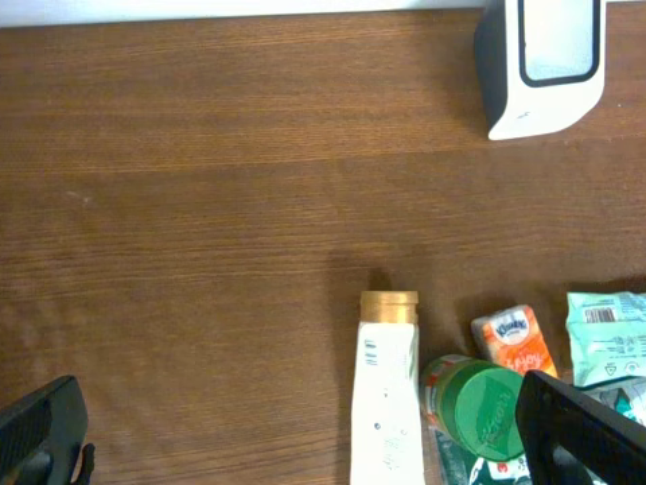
Question: Turning the photo 90 degrees so its left edge becomes the bottom, would the white barcode scanner be below or above the gripper?
Answer: above

Question: Is it untrue that the pale green printed pouch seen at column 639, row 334 is not left of the white barcode scanner?
Answer: no

Question: Swinging the camera right or left: which one points it more away from the pale green printed pouch?
Answer: left

